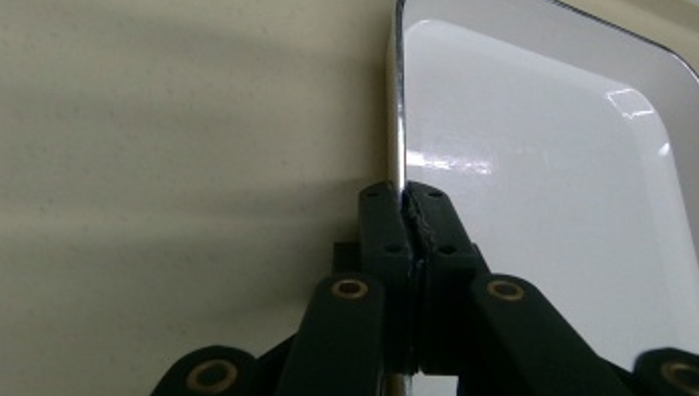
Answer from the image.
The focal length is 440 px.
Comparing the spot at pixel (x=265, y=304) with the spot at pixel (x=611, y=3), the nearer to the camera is the spot at pixel (x=265, y=304).
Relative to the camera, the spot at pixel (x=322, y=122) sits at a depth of 12.3 cm.
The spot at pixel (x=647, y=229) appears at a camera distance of 18.0 cm.
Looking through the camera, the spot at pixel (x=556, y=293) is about 14.6 cm away.
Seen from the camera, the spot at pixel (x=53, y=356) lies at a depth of 8.5 cm.
